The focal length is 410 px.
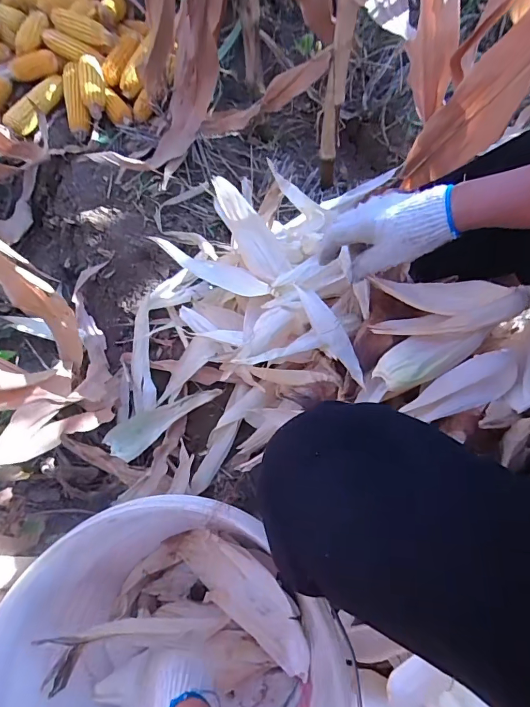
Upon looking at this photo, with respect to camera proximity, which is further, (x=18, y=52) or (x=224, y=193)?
(x=18, y=52)

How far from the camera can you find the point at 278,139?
103.1 centimetres

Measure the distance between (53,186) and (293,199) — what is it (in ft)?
2.187

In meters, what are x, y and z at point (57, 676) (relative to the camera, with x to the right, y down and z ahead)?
(-0.224, 0.349, 0.444)

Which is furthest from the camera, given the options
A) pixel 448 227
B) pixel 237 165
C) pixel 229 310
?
pixel 237 165

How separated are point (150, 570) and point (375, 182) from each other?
745 mm

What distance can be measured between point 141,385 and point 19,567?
15.21 inches

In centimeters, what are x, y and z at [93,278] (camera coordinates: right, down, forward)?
(-37.4, -16.3, 89.6)

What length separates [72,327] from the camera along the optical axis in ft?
2.086

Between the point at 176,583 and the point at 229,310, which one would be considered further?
the point at 229,310

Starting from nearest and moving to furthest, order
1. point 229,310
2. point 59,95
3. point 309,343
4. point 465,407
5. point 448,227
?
point 448,227 → point 465,407 → point 309,343 → point 229,310 → point 59,95

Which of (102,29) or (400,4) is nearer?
(400,4)

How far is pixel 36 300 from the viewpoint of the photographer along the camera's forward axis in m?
0.580

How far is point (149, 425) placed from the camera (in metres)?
0.740

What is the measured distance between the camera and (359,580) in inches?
11.67

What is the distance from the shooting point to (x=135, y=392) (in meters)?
0.748

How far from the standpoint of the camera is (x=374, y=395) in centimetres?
54.9

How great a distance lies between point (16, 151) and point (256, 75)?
1.750 ft

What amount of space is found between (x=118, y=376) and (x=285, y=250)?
42.2cm

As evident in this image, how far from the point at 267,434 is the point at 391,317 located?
0.839 ft

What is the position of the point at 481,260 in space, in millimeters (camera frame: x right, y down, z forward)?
(304, -130, 586)

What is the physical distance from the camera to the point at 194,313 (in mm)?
726

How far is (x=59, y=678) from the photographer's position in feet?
1.469
